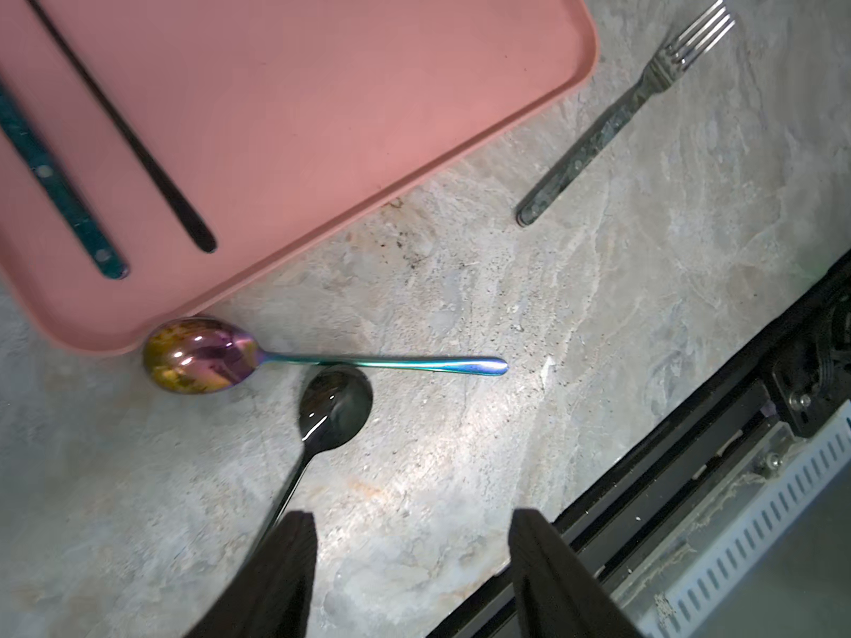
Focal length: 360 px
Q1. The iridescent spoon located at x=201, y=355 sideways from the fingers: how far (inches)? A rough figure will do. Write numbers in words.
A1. left: four inches

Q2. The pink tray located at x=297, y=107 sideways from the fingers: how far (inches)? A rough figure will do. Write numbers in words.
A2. left: three inches

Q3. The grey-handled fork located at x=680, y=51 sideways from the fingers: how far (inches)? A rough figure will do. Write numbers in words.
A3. right: eight inches

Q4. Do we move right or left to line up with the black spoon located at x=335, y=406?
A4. left

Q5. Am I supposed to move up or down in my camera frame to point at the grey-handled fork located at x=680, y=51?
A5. up

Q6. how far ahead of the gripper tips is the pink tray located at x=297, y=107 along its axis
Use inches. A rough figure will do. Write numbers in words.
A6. seven inches

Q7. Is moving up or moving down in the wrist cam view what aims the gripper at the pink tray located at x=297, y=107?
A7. up

